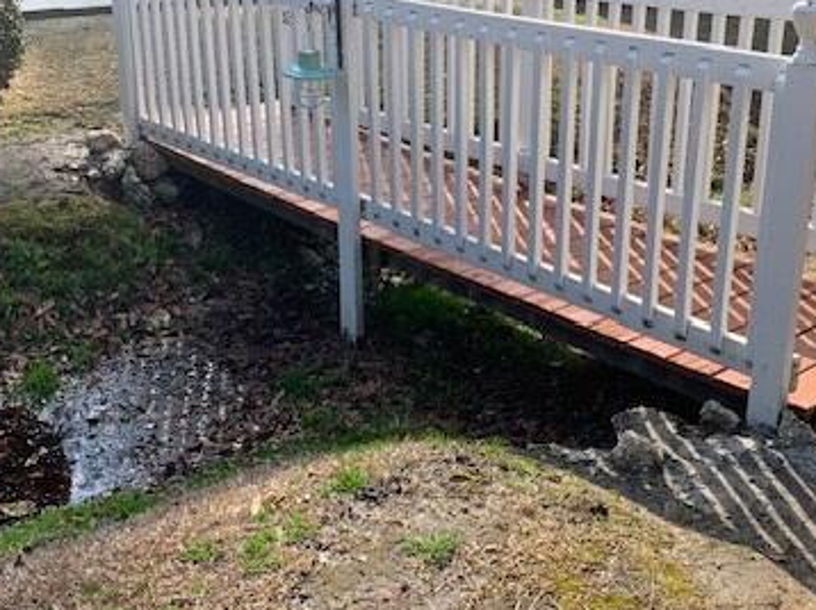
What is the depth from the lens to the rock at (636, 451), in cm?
315.6
